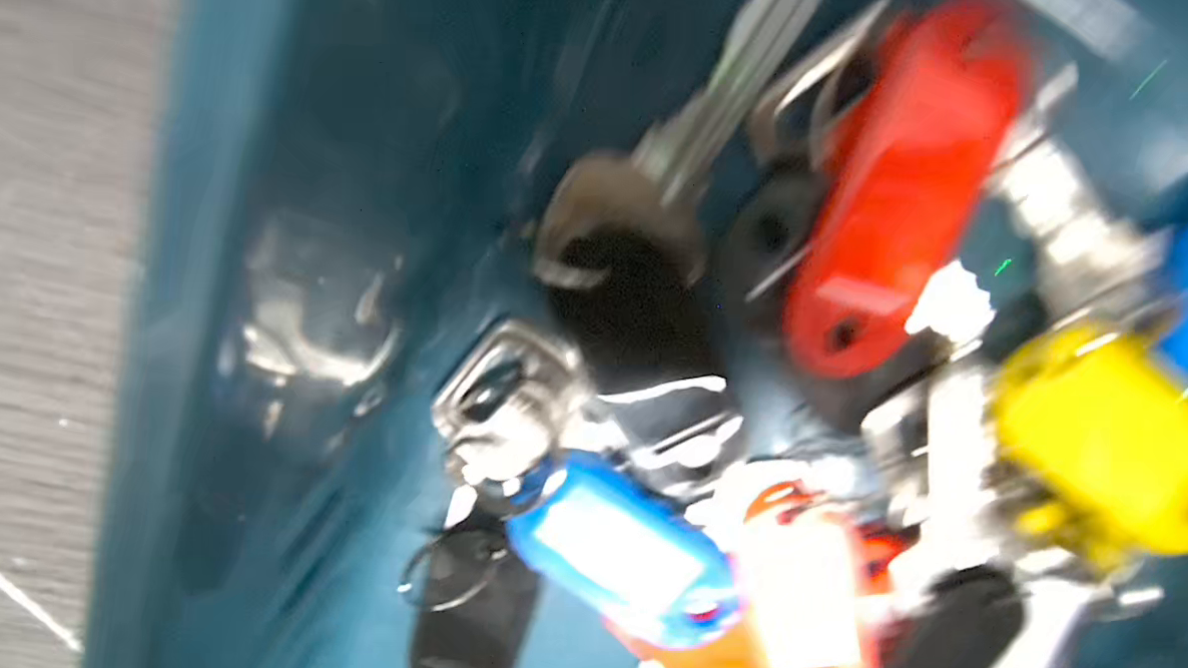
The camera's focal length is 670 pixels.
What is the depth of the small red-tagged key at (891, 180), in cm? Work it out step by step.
Physical size ≈ 2.1 cm
Opposite edges: (830, 153), (972, 216)
Size in pixels = √((972 − 830)² + (216 − 153)²) = 155 px
Distance = focal length × physical size / size in pixels = 670 × 2.1 / 155 = 9.1 cm
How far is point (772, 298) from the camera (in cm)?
10.3
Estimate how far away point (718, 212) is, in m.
0.101
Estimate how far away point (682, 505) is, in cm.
11.5
